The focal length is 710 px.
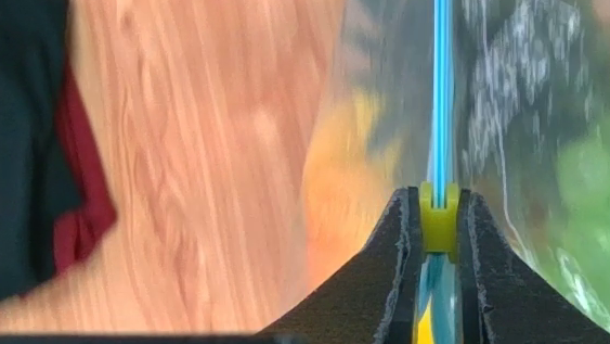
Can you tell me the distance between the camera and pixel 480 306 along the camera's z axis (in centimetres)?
8.7

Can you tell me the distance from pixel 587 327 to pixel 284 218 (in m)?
0.32

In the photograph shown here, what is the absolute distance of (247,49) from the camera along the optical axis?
16.41 inches

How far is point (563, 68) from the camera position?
0.17 metres

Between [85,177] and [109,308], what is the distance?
3.06 inches

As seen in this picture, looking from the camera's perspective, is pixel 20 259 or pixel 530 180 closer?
pixel 530 180

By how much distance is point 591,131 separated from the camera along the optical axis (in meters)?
0.17

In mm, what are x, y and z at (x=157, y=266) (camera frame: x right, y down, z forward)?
(-81, 53, 432)

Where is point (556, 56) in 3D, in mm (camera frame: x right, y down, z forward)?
(64, -29, 171)

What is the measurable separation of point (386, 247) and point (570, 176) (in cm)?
7.7

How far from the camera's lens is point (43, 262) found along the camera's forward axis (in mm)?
427

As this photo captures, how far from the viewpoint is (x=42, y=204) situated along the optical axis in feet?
1.41

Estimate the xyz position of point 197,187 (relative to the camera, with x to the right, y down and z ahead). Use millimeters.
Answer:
(-58, 8, 424)

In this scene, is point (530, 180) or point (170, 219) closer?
point (530, 180)

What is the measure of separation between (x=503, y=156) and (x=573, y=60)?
34 mm

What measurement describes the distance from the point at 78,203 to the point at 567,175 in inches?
12.94

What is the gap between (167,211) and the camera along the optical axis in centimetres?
43.2

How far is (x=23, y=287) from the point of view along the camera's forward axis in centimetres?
42.3

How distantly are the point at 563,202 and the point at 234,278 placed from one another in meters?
0.27

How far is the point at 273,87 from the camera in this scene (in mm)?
408
